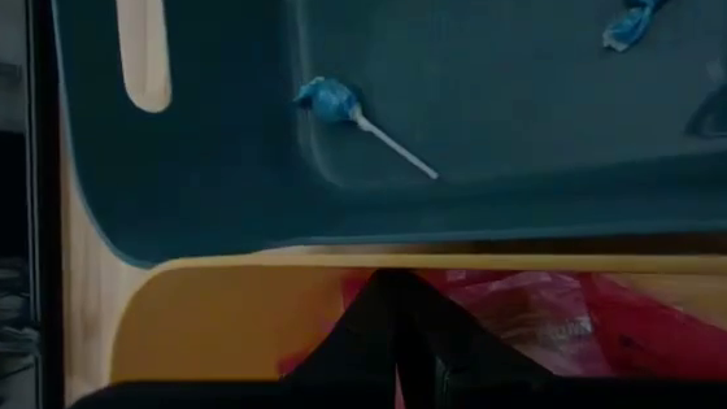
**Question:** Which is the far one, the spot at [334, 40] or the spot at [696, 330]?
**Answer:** the spot at [334, 40]

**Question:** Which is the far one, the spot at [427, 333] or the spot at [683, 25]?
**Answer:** the spot at [683, 25]

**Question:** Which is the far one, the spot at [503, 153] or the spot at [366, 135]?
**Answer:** the spot at [366, 135]

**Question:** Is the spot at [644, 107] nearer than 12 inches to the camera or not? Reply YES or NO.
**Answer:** YES

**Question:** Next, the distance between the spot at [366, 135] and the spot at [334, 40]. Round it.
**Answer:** 2 inches

